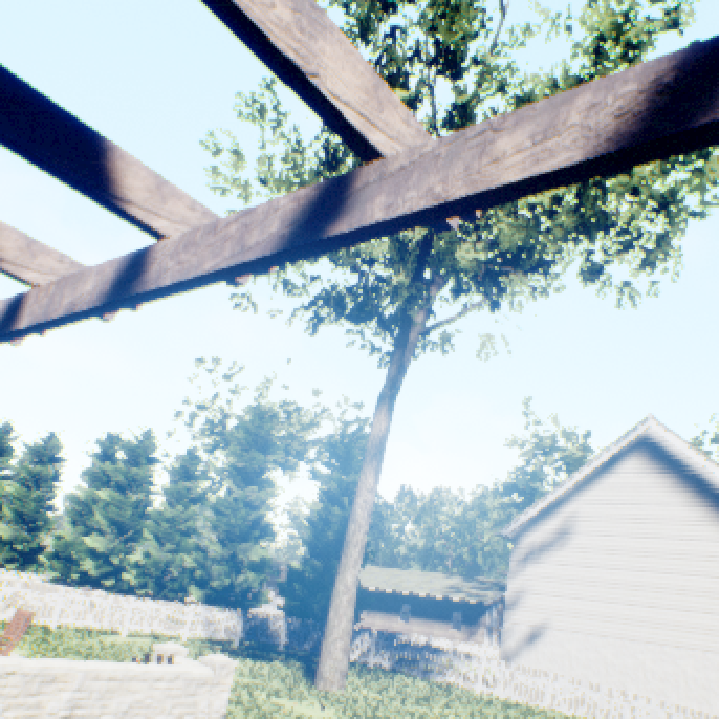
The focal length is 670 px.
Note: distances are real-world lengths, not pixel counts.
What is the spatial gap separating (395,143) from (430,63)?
17.6 metres

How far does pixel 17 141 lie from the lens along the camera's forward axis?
69.6 inches

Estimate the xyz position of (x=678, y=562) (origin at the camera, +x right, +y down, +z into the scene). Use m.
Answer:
(10.64, 6.82, 21.13)

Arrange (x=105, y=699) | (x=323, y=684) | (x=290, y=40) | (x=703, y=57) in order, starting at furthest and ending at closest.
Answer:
(x=323, y=684) > (x=105, y=699) > (x=290, y=40) > (x=703, y=57)

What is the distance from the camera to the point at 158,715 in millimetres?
9510

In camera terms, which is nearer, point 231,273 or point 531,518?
point 231,273

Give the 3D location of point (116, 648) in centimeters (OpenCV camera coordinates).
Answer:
(-704, 845, 1869)

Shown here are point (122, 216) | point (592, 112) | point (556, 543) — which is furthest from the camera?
point (556, 543)

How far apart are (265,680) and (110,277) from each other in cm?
1711

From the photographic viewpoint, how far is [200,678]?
1015 centimetres

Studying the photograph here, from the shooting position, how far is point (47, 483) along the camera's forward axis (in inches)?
2046

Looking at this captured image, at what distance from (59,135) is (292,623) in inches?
1198

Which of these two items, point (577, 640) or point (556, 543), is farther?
point (556, 543)

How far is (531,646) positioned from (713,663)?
614 centimetres

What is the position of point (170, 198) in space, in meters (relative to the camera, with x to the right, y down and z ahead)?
(-0.55, -0.45, 2.09)

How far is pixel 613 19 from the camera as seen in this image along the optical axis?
1639 cm

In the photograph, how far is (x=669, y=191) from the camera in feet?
57.5

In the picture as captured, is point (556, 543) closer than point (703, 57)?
No

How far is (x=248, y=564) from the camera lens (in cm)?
3777

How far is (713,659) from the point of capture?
63.3 ft

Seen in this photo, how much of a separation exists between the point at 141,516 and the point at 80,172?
4764 centimetres

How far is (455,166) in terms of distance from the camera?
141 cm

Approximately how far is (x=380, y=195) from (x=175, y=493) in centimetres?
4305
